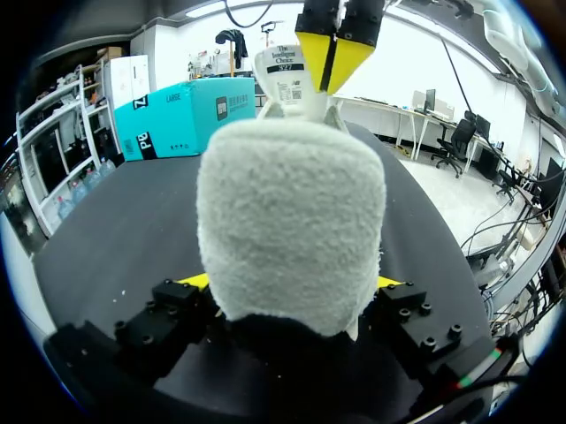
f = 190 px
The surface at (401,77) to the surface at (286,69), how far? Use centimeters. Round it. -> 341 centimeters
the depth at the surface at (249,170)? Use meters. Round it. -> 0.05 meters
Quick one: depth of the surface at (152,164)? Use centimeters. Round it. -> 32 centimeters
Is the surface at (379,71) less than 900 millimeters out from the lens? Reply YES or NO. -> NO
